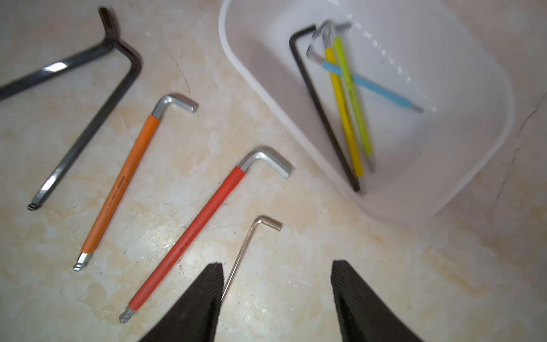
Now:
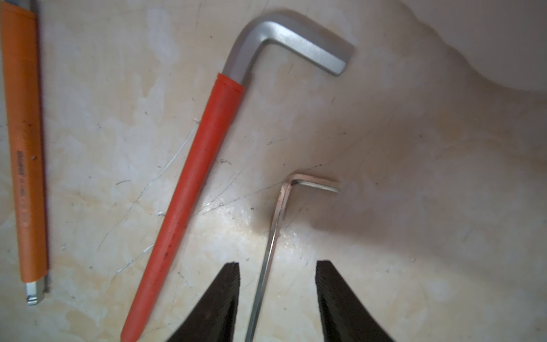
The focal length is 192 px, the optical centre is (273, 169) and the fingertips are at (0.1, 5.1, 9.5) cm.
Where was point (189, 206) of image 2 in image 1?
[203, 223]
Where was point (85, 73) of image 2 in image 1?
[171, 148]
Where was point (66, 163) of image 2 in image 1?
[140, 186]
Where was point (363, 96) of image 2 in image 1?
[296, 188]
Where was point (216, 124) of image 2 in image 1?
[230, 186]
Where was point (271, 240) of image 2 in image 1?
[240, 253]
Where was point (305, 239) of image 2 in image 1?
[259, 256]
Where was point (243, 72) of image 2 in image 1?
[246, 167]
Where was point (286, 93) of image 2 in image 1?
[263, 179]
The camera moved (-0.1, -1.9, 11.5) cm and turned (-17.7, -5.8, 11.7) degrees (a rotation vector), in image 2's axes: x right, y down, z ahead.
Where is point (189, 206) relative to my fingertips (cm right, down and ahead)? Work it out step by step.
Match in image 1: (203, 223)
Lens distortion: small
Corrected for the turn = (203, 223) rotated by (17.7, 5.8, -11.7) degrees = (232, 172)
Shift in x = 232 - 189 = 43 px
Pixels from centre = 232 - 273 = -41 px
Depth = (focal length * move right - pixels from centre * move ahead) / shift = (192 * (-0.1) - (-41) * 11.5) / 43 = (-19.2 - (-471.5)) / 43 = 452.3 / 43 = 10.5 cm
Right of the camera = (x - centre x) * depth / focal length = (189 - 273) * 10.5 / 192 = -4.6 cm
Down from the camera = (y - centre y) * depth / focal length = (206 - 169) * 10.5 / 192 = 2.0 cm
From the fingertips = (right, down, depth) - fingertips = (-4.6, 2.0, 10.5) - (0.1, 5.1, 9.5) = (-4.7, -3.1, 1.0) cm
Is that point where the fingertips would close? no
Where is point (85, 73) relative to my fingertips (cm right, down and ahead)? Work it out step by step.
Match in image 1: (171, 148)
Lens distortion: small
Corrected for the turn = (171, 148) rotated by (17.7, 5.8, -11.7) degrees = (181, 107)
Shift in x = 181 - 85 = 96 px
Pixels from centre = 181 - 273 = -92 px
Depth = (focal length * move right - pixels from centre * move ahead) / shift = (192 * (-0.1) - (-92) * 11.5) / 96 = (-19.2 - (-1058)) / 96 = 1038.8 / 96 = 10.8 cm
Right of the camera: about -10.7 cm
Down from the camera: about -5.0 cm
From the fingertips = (right, down, depth) - fingertips = (-10.7, -5.0, 10.8) - (0.1, 5.1, 9.5) = (-10.8, -10.1, 1.3) cm
Is that point where the fingertips would close? no
